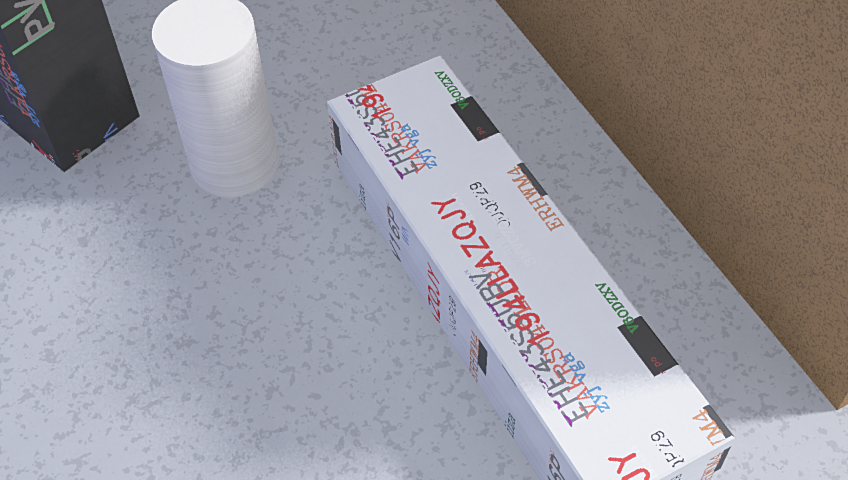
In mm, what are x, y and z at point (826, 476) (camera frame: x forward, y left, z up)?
(365, -128, -75)

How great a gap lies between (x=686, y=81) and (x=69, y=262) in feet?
0.747

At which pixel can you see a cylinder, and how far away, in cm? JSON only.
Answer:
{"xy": [218, 94], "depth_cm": 38.8}

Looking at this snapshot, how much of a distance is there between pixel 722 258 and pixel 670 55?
76 millimetres

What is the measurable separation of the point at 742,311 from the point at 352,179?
0.487 feet

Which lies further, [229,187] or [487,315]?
[229,187]

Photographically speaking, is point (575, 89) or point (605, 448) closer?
point (605, 448)

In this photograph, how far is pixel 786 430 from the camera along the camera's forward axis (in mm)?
375

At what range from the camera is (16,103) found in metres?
0.425

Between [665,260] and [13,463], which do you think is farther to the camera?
[665,260]

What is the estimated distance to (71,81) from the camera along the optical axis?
0.417 m

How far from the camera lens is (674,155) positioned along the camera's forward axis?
1.337 ft

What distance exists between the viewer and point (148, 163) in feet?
1.457

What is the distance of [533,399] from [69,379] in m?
0.160

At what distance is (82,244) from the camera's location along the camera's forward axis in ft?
1.385

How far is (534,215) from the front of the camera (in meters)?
0.382

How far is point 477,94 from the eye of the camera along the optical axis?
1.516ft

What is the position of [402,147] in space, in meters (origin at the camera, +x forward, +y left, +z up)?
(0.400, 0.007, 0.032)
